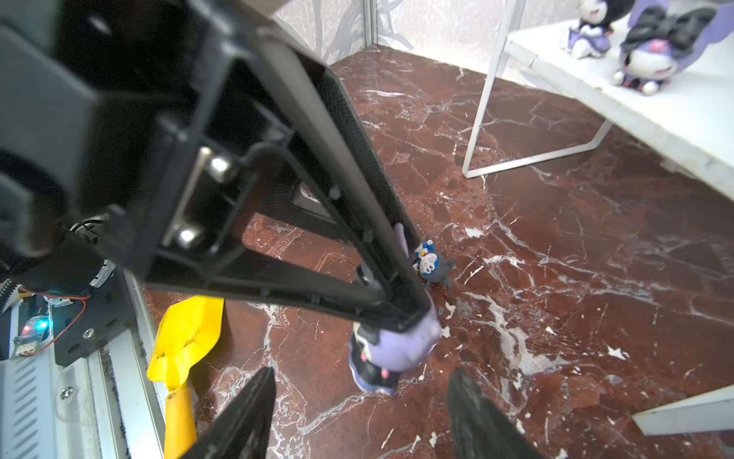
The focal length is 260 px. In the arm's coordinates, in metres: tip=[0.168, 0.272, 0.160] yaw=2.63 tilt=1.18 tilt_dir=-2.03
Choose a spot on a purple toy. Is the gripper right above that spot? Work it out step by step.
Purple toy: pixel (397, 349)
Spot straight below the gripper: (378, 428)
Offset right in the picture ~ 0.017 m
Offset up in the picture ~ 0.007 m
Picture right, in the arm's axes = (cos(yaw), sin(yaw)) = (cos(2.63), sin(2.63)) = (-0.872, 0.490)
Picture up, in the arm's axes = (-sin(yaw), cos(yaw)) = (-0.490, -0.872)
Move = offset right * picture right + offset up * picture up = 0.017 * (-0.872, 0.490) + 0.007 * (-0.490, -0.872) = (-0.018, 0.002) m
Goal = tip + move = (0.168, 0.272) + (-0.018, 0.002) = (0.150, 0.274) m
Distance to move = sqrt((-0.018)**2 + 0.002**2) = 0.018 m
Lined up (within 0.02 m)? 0.018 < 0.02, so yes
